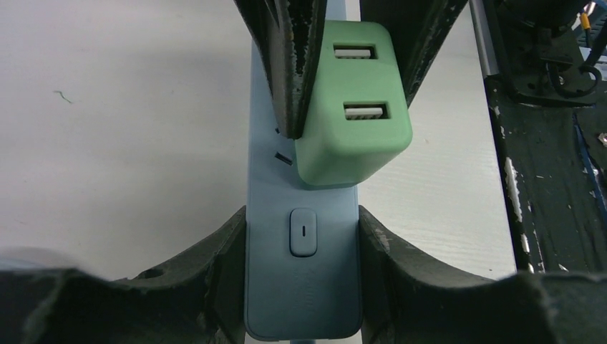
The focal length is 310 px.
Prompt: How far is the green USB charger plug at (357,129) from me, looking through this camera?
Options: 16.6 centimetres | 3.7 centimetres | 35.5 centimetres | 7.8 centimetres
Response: 7.8 centimetres

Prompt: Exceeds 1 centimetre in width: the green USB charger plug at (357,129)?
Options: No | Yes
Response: Yes

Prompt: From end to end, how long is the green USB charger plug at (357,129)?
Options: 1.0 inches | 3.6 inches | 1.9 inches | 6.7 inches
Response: 1.9 inches

